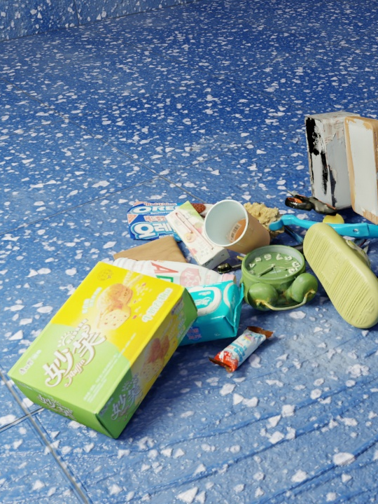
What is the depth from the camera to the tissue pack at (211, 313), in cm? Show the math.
Edges: (212, 283), (212, 340)
Real size across the view ≈ 8.5 cm
Size in the image = 340 − 283 = 57 px
Focal length ≈ 640 px
Distance = focal length × real size ÷ size in the image = 640 × 8.5 ÷ 57 = 95.4 cm
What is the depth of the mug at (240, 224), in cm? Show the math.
Edges: (215, 203), (261, 247)
Real size across the view ≈ 10.6 cm
Size in the image = √((261 − 215)² + (247 − 203)²) = 64 px
Distance = focal length × real size ÷ size in the image = 640 × 10.6 ÷ 64 = 106.0 cm
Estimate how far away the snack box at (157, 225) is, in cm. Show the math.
Edges: (127, 213), (201, 215)
Real size across the view ≈ 13.8 cm
Size in the image = √((201 − 127)² + (215 − 213)²) = 74 px
Distance = focal length × real size ÷ size in the image = 640 × 13.8 ÷ 74 = 119.4 cm
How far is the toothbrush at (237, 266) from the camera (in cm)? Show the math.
Edges: (214, 269), (301, 244)
Real size across the view ≈ 15.7 cm
Size in the image = √((301 − 214)² + (269 − 244)²) = 91 px
Distance = focal length × real size ÷ size in the image = 640 × 15.7 ÷ 91 = 110.4 cm
